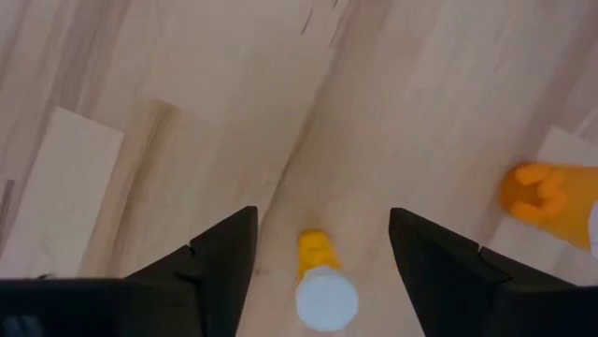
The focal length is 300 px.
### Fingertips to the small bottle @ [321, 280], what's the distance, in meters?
0.029 meters

